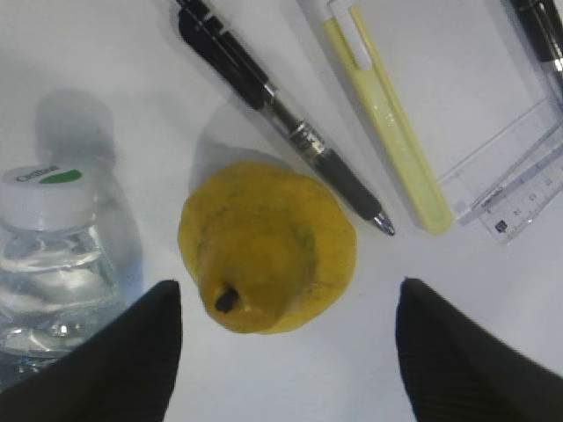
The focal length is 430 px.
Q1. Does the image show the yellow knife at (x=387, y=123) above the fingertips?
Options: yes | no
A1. yes

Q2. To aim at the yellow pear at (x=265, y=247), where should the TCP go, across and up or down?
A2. Left: 0.8 centimeters and up: 0.8 centimeters

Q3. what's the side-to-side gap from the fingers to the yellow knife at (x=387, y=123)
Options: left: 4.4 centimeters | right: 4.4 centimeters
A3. right: 4.4 centimeters

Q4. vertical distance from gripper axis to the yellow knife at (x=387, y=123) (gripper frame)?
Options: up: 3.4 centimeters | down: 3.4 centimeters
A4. up: 3.4 centimeters

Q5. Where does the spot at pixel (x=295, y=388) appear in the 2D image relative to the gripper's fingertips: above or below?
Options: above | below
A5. below

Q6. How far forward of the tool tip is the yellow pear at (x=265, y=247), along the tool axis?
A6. 2.1 centimeters

